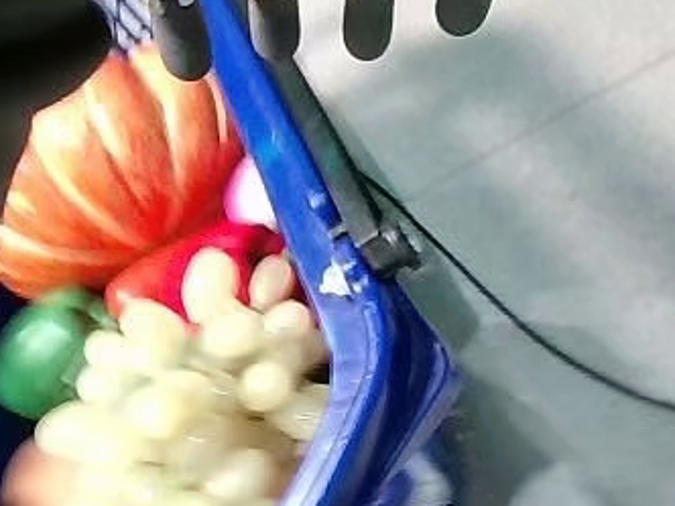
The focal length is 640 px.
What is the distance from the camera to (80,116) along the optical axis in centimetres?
38.2

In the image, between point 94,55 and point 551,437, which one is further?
point 551,437

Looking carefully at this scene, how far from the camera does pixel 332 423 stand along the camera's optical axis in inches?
7.65

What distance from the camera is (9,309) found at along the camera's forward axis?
0.44 m

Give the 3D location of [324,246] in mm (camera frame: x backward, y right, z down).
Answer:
(-202, -4, -2)

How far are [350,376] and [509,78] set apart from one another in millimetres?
588

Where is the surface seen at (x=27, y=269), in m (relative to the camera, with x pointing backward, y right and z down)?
(-0.414, -0.201, 0.010)

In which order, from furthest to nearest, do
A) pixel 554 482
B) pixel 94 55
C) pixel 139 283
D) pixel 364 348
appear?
pixel 554 482, pixel 139 283, pixel 364 348, pixel 94 55

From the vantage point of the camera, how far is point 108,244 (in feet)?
1.35

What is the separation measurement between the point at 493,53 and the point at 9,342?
1.873ft

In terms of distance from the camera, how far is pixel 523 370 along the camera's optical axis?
574mm

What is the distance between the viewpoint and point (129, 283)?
1.365 ft

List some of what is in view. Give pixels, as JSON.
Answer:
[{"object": "green grapes", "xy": [194, 362]}]

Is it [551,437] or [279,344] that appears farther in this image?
[551,437]

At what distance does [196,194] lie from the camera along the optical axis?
41.9 cm

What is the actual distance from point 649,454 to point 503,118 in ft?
1.13

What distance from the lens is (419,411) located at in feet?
0.66

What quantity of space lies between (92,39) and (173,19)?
4.21 inches
